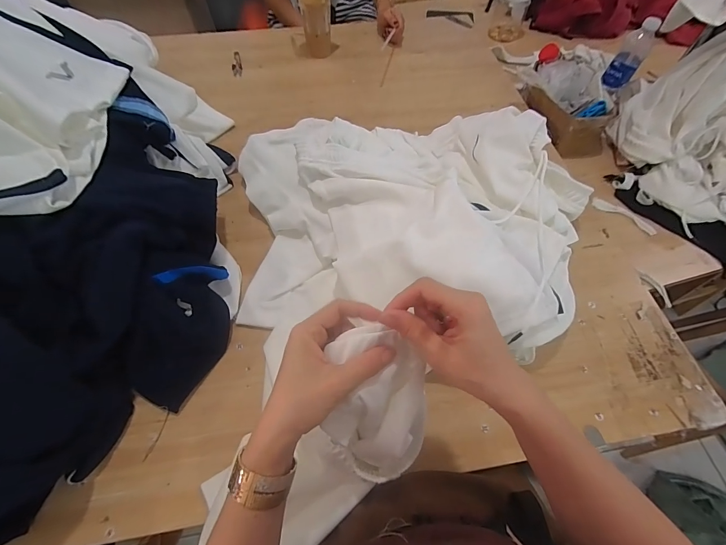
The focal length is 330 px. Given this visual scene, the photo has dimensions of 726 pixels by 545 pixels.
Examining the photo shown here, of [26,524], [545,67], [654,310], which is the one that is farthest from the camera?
[545,67]

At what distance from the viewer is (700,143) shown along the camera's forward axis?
656mm

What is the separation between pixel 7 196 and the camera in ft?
1.302

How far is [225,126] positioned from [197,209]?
1.155 ft

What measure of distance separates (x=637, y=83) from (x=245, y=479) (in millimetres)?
1078

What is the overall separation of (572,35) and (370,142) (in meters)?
0.893

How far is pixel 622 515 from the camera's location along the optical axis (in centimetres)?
24.7

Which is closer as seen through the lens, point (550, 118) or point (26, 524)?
point (26, 524)

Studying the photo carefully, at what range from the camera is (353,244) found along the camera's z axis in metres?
0.540

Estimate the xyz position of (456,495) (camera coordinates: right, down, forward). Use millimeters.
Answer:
(110, 262, 389)

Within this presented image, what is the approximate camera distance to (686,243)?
667 millimetres

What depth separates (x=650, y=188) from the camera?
0.708 m

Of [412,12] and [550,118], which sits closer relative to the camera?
[550,118]

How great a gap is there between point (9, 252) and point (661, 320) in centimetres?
91.8

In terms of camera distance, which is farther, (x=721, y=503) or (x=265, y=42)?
(x=721, y=503)

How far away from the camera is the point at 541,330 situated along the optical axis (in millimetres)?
460

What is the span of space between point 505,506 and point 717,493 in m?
1.281

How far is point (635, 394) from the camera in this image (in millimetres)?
488

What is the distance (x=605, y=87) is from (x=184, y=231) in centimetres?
95.2

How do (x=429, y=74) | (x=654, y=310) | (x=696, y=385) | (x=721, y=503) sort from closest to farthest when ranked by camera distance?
(x=696, y=385)
(x=654, y=310)
(x=429, y=74)
(x=721, y=503)

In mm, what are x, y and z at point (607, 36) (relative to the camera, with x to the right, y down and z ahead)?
(752, -724, 1017)

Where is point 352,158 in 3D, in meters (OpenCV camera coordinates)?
(-0.019, -0.200, 0.578)

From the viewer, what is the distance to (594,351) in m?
0.518
